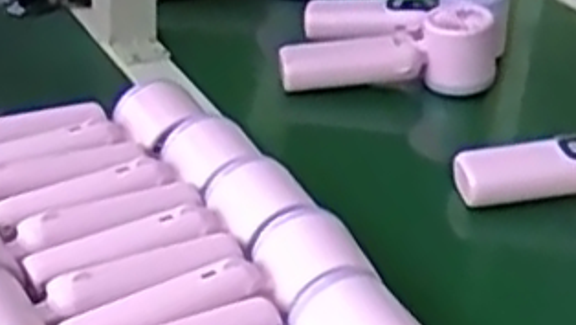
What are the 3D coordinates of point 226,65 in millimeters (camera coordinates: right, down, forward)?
(-59, -93, 1053)

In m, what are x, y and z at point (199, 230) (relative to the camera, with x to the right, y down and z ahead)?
(-0.049, 0.037, 0.595)

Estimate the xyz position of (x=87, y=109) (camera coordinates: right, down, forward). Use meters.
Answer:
(-0.127, -0.033, 0.688)

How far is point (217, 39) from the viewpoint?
3.356ft

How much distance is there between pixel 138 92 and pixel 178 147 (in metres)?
0.070

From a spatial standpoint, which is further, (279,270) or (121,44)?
(121,44)

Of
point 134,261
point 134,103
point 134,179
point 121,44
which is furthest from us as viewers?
point 121,44

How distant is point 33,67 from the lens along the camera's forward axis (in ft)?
2.897

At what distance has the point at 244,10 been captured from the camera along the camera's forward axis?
3.340 feet

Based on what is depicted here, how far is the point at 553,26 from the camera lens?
3.616 feet

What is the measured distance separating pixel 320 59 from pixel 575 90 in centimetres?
42.6

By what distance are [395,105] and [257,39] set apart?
0.225 m

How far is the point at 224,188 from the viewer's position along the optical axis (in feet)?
2.045

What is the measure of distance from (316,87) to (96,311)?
367 millimetres

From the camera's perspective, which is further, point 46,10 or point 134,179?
point 46,10

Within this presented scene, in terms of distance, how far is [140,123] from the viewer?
2.288ft

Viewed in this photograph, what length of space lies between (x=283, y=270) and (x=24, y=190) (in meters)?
0.160

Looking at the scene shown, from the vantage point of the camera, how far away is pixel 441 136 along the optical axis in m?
0.877

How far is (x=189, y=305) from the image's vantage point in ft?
1.744

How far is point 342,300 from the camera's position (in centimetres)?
52.9

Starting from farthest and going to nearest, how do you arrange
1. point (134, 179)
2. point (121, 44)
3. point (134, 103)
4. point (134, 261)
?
point (121, 44) > point (134, 103) > point (134, 179) > point (134, 261)

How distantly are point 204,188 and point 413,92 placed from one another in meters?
0.291
